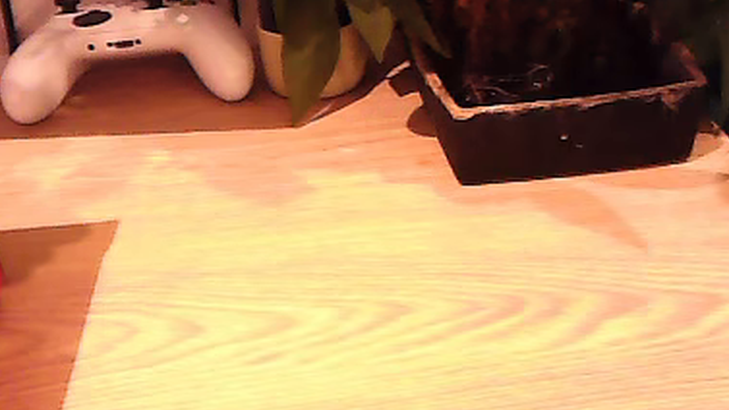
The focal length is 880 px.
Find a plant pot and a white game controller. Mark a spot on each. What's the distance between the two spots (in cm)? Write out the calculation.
Plant pot: pixel (350, 64), depth ≈ 52.6 cm
White game controller: pixel (163, 24), depth ≈ 54.5 cm
Gap across the image ≈ 11.8 cm
Depth gap = 54.5 - 52.6 = 1.9 cm
Total distance = √(gap across the image² + depth gap²) = √(11.8² + 1.9²) = 12.0 cm
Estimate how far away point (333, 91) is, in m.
0.534
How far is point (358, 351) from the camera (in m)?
0.348
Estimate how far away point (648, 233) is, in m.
0.392
